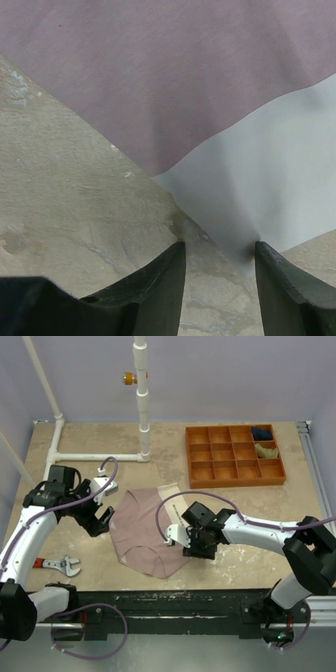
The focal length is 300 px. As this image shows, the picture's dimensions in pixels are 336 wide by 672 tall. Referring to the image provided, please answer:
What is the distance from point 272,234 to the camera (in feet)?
0.476

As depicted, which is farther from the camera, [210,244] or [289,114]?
[210,244]

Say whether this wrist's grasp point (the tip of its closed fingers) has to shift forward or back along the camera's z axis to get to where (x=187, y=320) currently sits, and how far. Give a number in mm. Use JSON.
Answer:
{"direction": "forward", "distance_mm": 33}

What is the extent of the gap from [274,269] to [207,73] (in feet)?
0.243

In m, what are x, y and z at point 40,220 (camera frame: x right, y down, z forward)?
(-0.057, 0.024, 0.152)

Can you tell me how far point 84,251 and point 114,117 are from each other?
72 mm

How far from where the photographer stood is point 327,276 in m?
0.154

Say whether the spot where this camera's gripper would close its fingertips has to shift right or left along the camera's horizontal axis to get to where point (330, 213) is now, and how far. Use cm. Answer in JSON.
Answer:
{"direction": "right", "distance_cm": 5.4}

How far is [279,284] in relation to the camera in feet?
0.267

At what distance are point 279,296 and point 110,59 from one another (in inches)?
3.83

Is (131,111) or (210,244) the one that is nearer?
(131,111)

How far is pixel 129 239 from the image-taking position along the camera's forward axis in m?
0.153

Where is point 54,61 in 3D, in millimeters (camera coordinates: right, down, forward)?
(-40, -38, 119)

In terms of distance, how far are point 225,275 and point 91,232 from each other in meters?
0.072

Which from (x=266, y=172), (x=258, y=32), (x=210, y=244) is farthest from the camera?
(x=210, y=244)

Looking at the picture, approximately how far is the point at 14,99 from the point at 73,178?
0.037m

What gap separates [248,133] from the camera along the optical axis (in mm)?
123

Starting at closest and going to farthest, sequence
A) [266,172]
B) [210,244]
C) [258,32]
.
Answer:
[258,32], [266,172], [210,244]

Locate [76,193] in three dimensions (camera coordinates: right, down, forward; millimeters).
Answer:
(-39, 11, 144)

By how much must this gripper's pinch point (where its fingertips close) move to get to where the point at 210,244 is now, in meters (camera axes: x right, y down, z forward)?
(-0.004, 0.000, 0.007)

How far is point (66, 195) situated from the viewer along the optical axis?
0.144 m

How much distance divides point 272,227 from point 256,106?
6.2 centimetres

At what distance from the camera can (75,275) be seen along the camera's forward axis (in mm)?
166

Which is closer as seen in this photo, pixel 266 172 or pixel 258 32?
pixel 258 32

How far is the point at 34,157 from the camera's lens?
13.7cm

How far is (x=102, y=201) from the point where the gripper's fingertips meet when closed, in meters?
0.058

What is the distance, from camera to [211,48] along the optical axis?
11.0 centimetres
